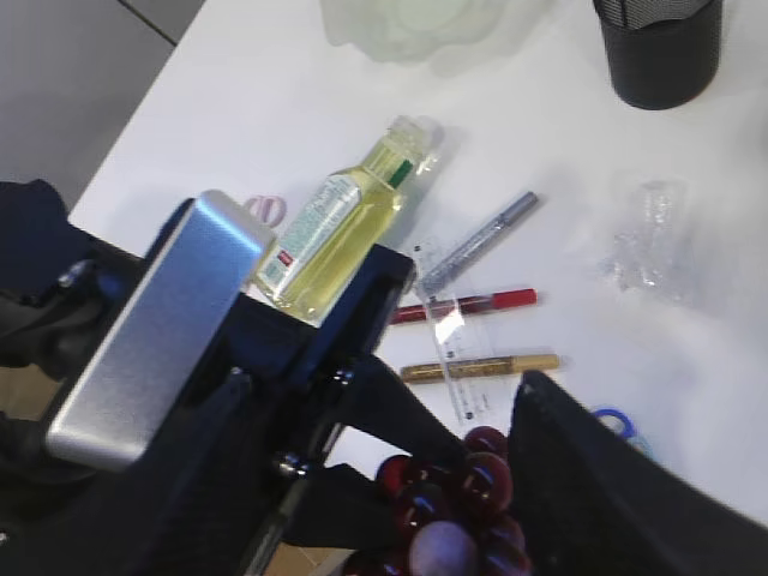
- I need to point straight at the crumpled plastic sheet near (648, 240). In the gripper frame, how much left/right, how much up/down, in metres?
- Move 0.209m right and 0.096m down.
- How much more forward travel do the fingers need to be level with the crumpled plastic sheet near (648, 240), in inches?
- Roughly 12.3in ahead of the tips.
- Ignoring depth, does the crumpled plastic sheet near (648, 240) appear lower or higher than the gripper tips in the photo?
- The crumpled plastic sheet near (648, 240) is higher in the photo.
